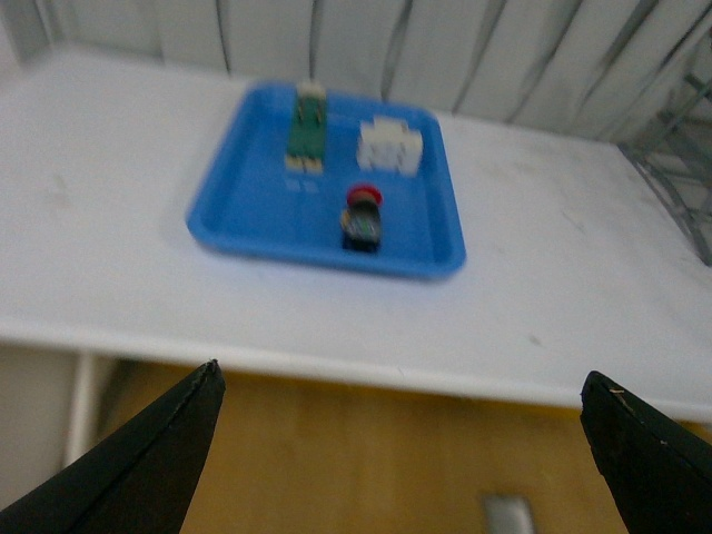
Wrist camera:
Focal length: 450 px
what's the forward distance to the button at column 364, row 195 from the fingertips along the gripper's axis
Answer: 36.3 cm or so.
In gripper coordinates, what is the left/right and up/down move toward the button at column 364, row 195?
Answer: You'd move 0.1 cm to the right and 9.1 cm down.
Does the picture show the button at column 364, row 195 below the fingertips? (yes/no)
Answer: No.
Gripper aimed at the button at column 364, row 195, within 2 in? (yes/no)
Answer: no
